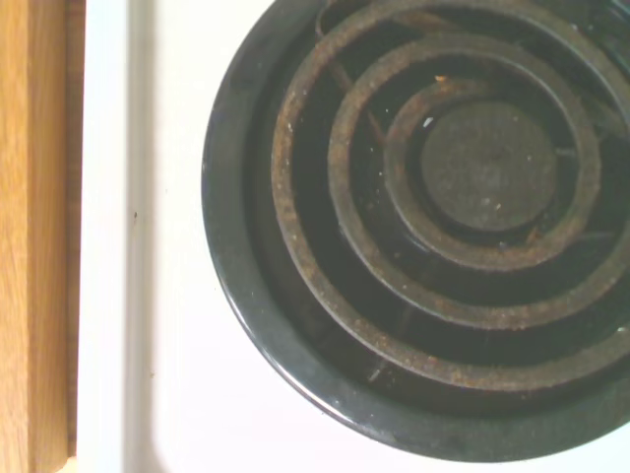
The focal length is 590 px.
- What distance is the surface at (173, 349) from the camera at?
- The surface at (173, 349) appears at a camera distance of 0.22 metres.
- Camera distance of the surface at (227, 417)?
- The depth of the surface at (227, 417) is 0.22 metres.
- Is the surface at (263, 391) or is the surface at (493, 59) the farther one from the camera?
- Of the surface at (263, 391) and the surface at (493, 59), the more remote from the camera is the surface at (263, 391).
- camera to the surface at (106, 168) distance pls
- From where the picture was taken, the surface at (106, 168) is about 0.22 metres away.
